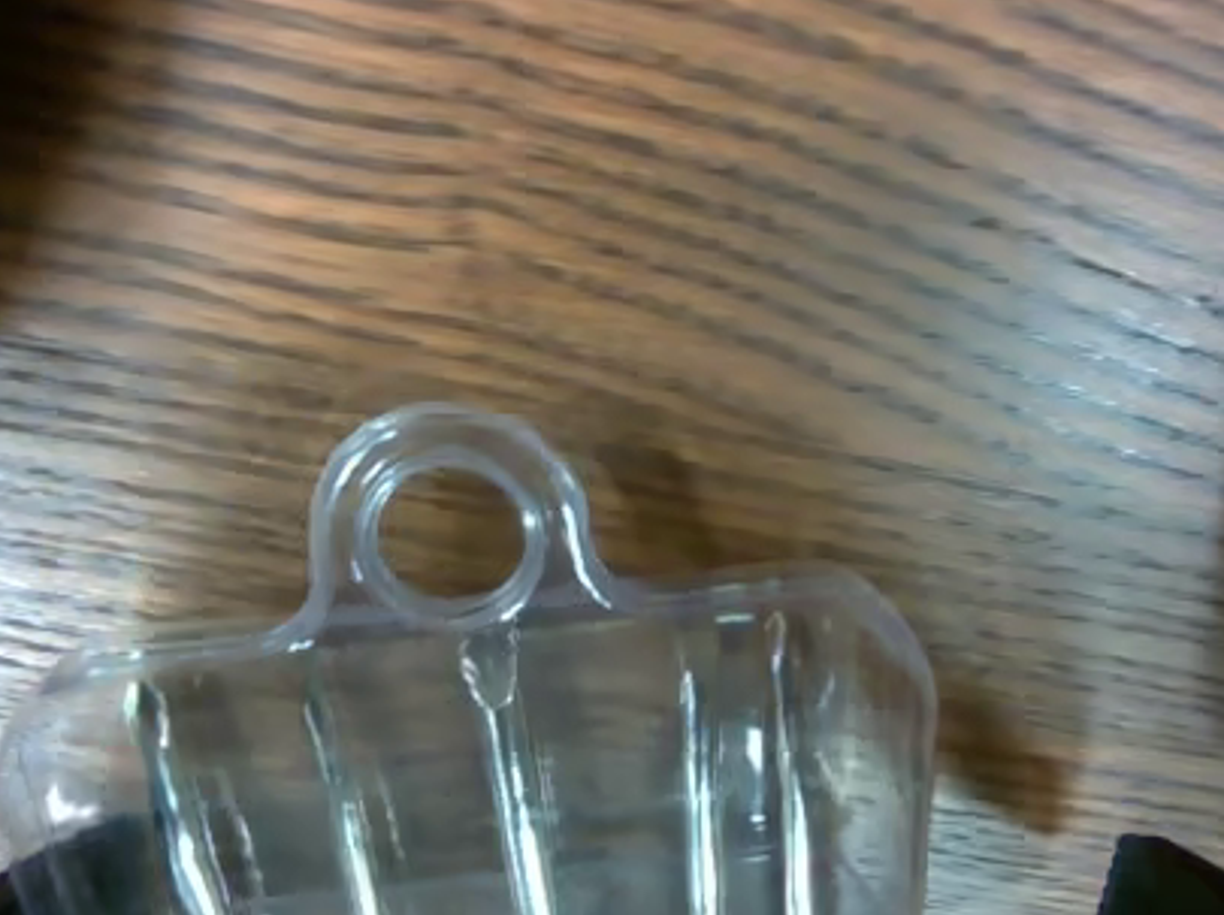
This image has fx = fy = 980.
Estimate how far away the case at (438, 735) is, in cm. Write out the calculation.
True span ≈ 8.9 cm
Edges: (4, 735), (935, 735)
Span in pixels = 935 − 4 = 931 px
Distance from the camera = focal length × true span / span in pixels = 980 × 8.9 / 931 = 9.4 cm
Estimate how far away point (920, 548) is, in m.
0.091
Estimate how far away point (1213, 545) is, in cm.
9.3
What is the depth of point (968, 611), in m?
0.094
